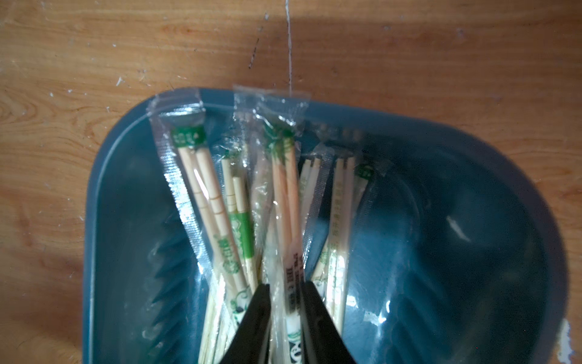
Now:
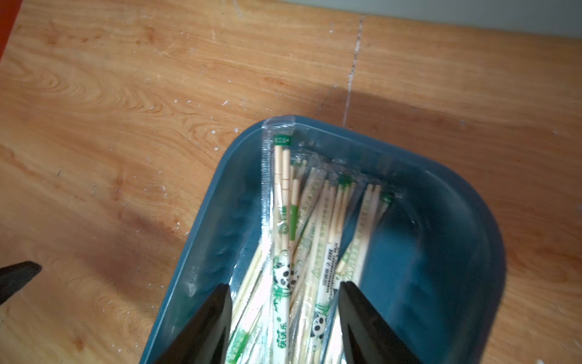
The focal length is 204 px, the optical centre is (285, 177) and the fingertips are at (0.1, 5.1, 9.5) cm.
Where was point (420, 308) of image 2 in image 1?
[420, 301]
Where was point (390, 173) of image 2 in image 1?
[364, 139]
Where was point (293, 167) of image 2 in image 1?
[228, 161]
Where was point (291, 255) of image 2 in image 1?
[253, 285]
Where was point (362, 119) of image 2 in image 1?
[315, 62]
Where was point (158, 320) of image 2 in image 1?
out of view
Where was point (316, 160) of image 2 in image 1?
[259, 142]
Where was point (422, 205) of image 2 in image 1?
[414, 175]
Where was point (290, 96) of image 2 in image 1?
[206, 49]
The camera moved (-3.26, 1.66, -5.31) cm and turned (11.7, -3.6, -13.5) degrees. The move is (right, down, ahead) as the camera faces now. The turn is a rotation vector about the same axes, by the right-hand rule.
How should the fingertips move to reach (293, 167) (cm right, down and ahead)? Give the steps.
Match in image 1: (228, 161)
Lens distortion: small
With the camera's turn undone = (228, 161) rotated by (-11.7, 3.6, 13.5) degrees = (242, 191)
Parallax in x = 242 − 293 = -51 px
Pixels from centre = 242 − 285 = -43 px
Depth = (focal length × move right − pixels from centre × move ahead) ÷ parallax = (204 × (-3.26) − (-43) × (-5.31)) ÷ (-51) = (-665.04 − 228.33) ÷ (-51) = -893.37 ÷ (-51) = 17.5 cm
Right of the camera = (x − centre x) × depth ÷ focal length = (293 − 285) × 17.5 ÷ 204 = 0.7 cm
Down from the camera = (y − centre y) × depth ÷ focal length = (167 − 177) × 17.5 ÷ 204 = -0.9 cm
From the fingertips = (right, down, depth) − fingertips = (0.7, -0.9, 17.5) − (0.1, 5.1, 9.5) = (0.6, -6.0, 8.0) cm
Would closing now pinch that exact spot? no
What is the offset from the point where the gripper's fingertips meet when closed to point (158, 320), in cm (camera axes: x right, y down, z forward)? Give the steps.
Match in image 1: out of view, so can't triangulate
Estimated depth ≈ 14.0 cm
Right of the camera ≈ -8.7 cm
Down from the camera ≈ 9.2 cm
From the fingertips = (right, down, depth) − fingertips = (-8.7, 9.2, 14.0) − (0.1, 5.1, 9.5) = (-8.8, 4.1, 4.5) cm
Would closing now pinch that exact spot? no
